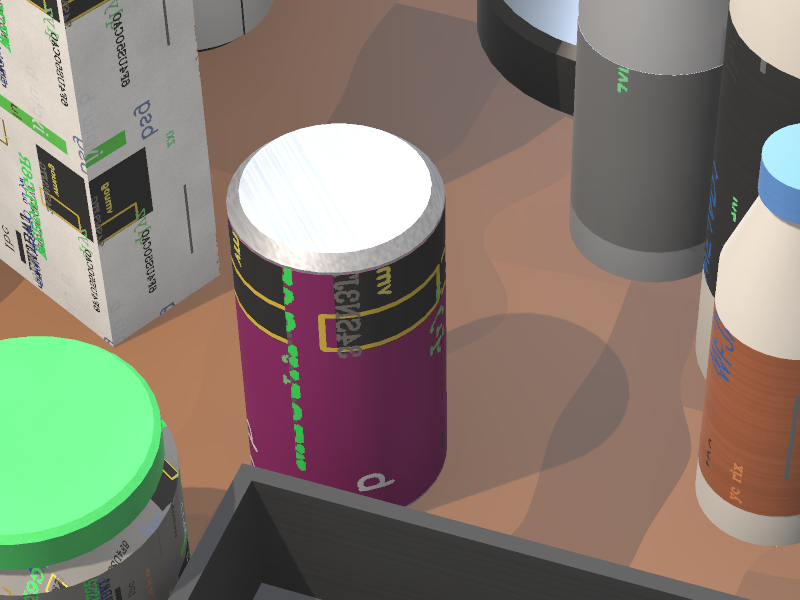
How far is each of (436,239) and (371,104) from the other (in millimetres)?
227

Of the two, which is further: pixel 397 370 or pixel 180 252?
pixel 180 252

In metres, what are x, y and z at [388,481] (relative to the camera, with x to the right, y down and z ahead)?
(-0.004, 0.058, 0.758)

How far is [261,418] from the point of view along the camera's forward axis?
752mm

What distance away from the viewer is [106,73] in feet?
2.48

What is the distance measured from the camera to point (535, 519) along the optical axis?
773 mm

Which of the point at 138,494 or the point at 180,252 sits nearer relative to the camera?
the point at 138,494

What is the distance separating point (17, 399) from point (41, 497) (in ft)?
0.13

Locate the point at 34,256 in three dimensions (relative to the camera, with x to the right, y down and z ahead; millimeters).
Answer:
(-130, -15, 840)

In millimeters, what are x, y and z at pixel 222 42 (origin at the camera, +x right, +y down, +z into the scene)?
(-71, -103, 941)

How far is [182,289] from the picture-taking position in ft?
2.77

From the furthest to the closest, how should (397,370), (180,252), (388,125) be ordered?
(388,125) → (180,252) → (397,370)

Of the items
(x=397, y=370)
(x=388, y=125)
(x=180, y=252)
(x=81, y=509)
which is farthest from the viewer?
(x=388, y=125)

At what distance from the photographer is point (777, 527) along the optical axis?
2.481 ft

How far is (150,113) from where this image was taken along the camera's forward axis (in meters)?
0.78

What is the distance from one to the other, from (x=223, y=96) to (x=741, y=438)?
0.951 feet

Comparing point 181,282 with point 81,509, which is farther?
point 181,282

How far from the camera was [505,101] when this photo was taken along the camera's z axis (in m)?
0.92

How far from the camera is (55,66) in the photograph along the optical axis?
749 millimetres

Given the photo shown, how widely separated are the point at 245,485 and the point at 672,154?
0.20 metres

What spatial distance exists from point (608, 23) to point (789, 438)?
153mm

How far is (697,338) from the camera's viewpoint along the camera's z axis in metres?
0.82

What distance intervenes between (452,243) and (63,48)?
0.616 ft
